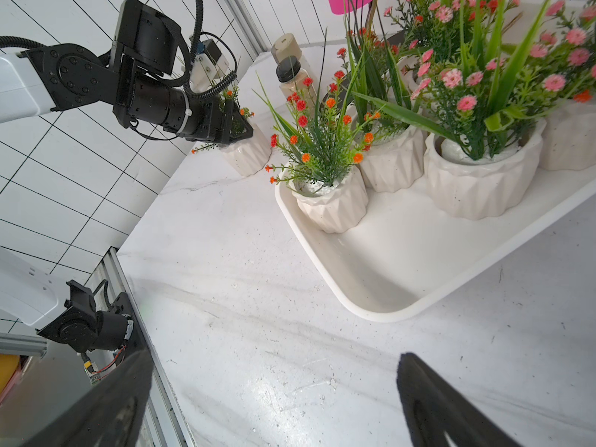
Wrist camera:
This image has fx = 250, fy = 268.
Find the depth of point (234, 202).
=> 20.0 inches
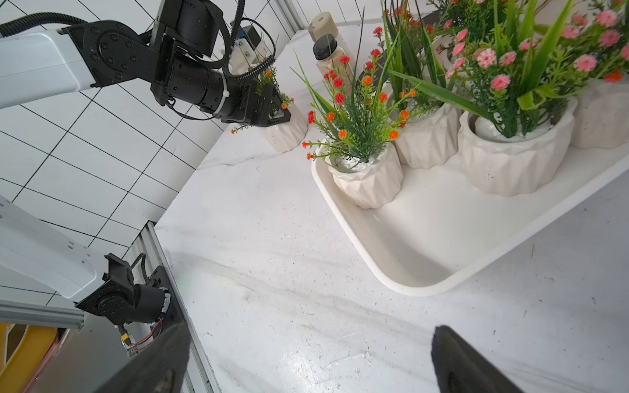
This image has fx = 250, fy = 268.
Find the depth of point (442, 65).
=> 12.3 inches
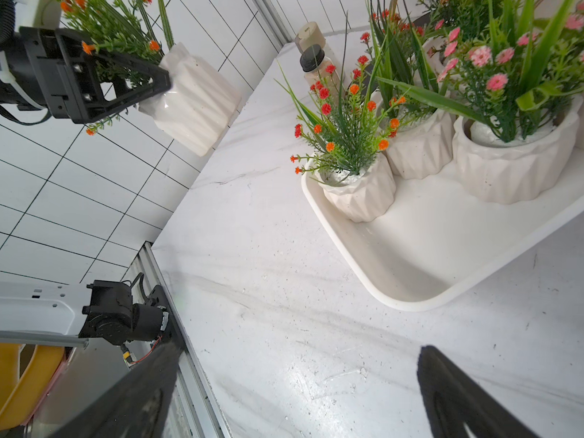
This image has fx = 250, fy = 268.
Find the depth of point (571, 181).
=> 9.2 inches
